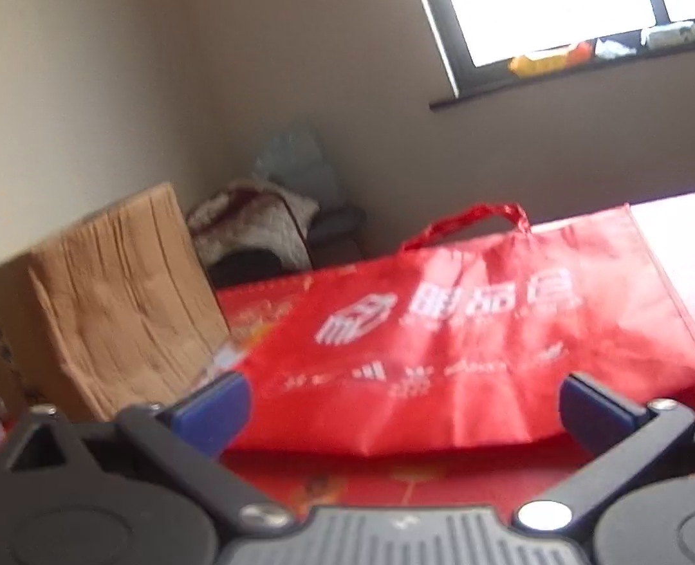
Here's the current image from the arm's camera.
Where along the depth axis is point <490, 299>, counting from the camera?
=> 45.8 centimeters
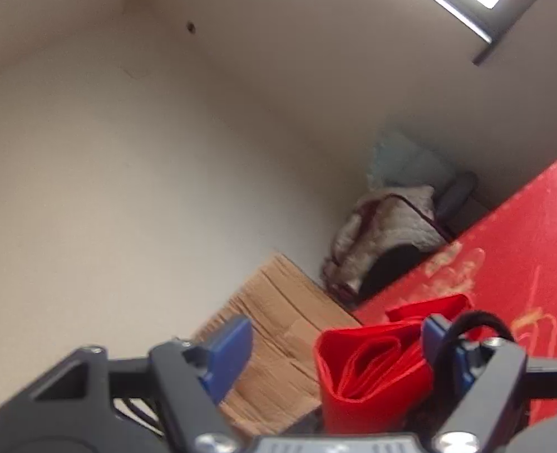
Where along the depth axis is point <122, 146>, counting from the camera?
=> 150.4 centimeters
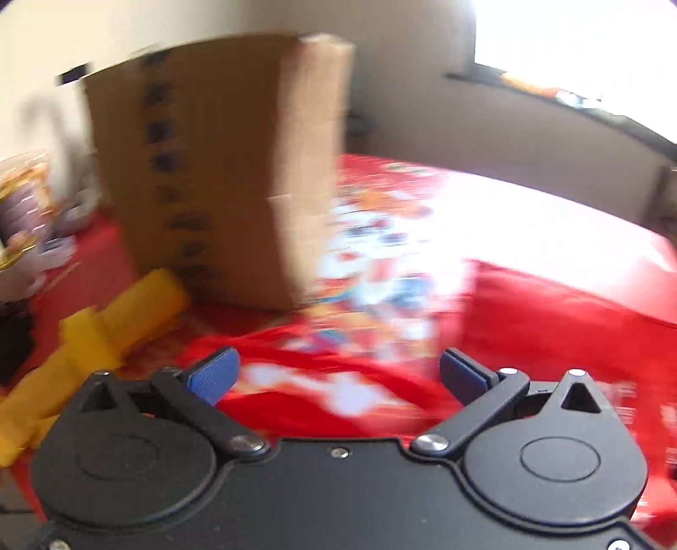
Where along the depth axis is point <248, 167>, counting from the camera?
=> 20.5 centimeters
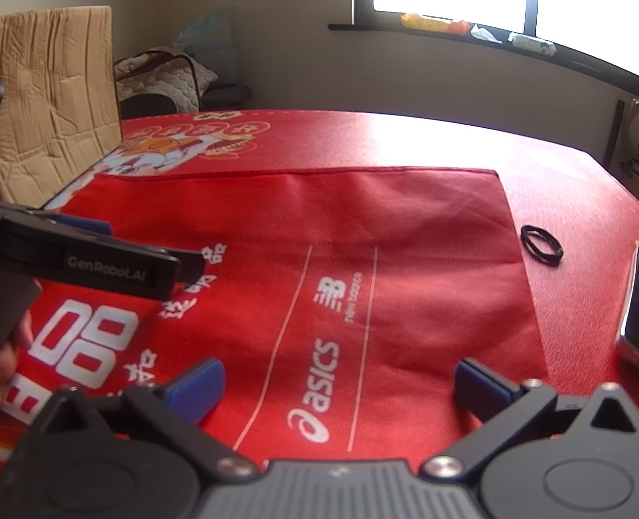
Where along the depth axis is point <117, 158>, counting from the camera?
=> 45.3 centimeters
